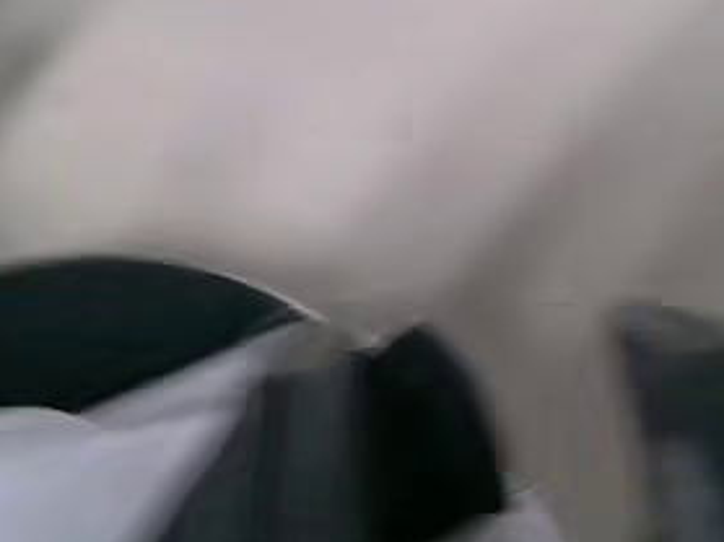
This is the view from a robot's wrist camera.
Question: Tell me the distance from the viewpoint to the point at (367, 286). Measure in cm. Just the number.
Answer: 16.1

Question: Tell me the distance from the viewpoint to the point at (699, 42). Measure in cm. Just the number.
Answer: 16.0

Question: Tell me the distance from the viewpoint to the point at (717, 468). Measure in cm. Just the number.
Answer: 7.2

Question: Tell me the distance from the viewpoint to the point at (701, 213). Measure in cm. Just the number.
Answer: 14.8

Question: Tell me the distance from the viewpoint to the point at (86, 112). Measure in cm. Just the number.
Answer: 19.6

